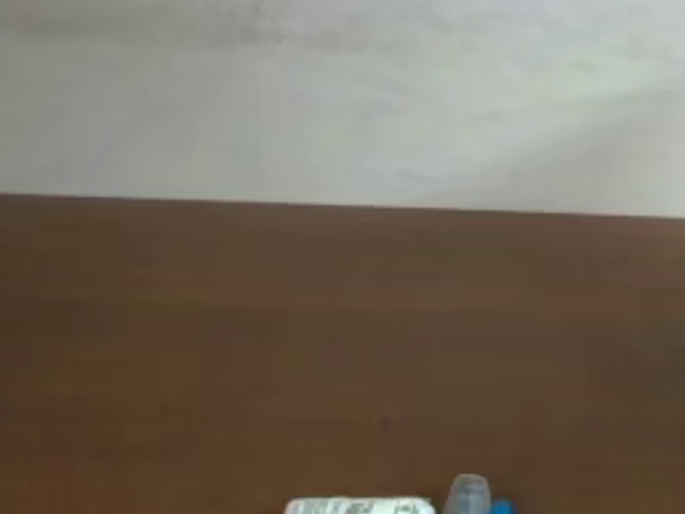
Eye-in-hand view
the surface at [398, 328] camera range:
18.9 in.
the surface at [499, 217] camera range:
24.2 in.
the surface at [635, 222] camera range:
23.8 in.
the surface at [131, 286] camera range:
21.2 in.
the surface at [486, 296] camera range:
20.2 in.
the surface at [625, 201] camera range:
23.8 in.
